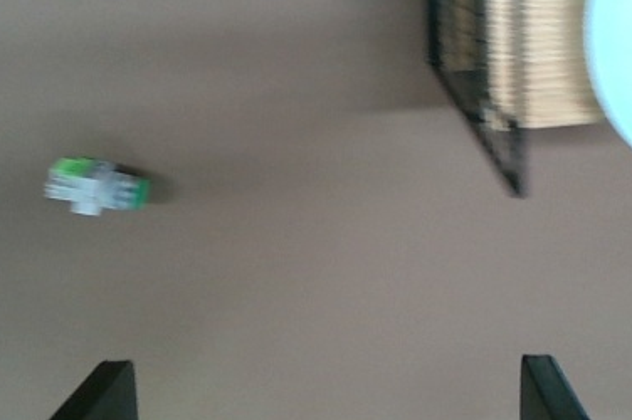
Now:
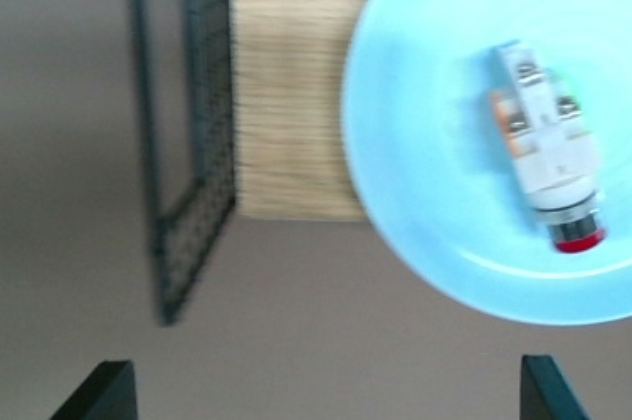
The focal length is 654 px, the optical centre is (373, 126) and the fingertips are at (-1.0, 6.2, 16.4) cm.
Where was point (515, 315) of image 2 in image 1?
out of view
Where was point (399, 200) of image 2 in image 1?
[625, 100]
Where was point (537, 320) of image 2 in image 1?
out of view
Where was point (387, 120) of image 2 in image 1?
[616, 37]
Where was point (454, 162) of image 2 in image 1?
out of view
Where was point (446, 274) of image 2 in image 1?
out of view
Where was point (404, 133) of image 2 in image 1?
[628, 46]
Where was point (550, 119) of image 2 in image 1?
out of view
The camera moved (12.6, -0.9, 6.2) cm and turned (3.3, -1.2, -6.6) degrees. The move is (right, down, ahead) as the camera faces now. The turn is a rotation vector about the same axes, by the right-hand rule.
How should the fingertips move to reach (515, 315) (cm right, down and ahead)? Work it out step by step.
Same point in image 1: out of view, so can't triangulate
Estimated depth ≈ 27.1 cm
Right of the camera = (x - centre x) × depth / focal length = (515 - 373) × 27.1 / 654 = 5.9 cm
Down from the camera = (y - centre y) × depth / focal length = (315 - 126) × 27.1 / 654 = 7.8 cm
Offset = (right, down, depth) - fingertips = (5.9, 7.8, 27.1) - (-1.0, 6.2, 16.4) = (6.9, 1.6, 10.7) cm
Would closing now pinch that exact spot? no
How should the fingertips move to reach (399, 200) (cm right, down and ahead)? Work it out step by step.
Same point in image 1: (625, 100)
Lens distortion: small
With the camera's turn undone = (625, 100) rotated by (-3.3, 1.2, 6.6) degrees = (640, 168)
Disparity in x = 640 - 399 = 241 px
Pixels from centre = 640 - 373 = 267 px
Depth = (focal length × move right - pixels from centre × move ahead) / disparity = (654 × 12.6 - 267 × 6.2) / 241 = (8240.4 - 1655.4) / 241 = 6585 / 241 = 27.3 cm
Right of the camera = (x - centre x) × depth / focal length = (399 - 373) × 27.3 / 654 = 1.1 cm
Down from the camera = (y - centre y) × depth / focal length = (200 - 126) × 27.3 / 654 = 3.1 cm
Offset = (right, down, depth) - fingertips = (1.1, 3.1, 27.3) - (-1.0, 6.2, 16.4) = (2.1, -3.1, 10.9) cm
Would closing now pinch that exact spot? no
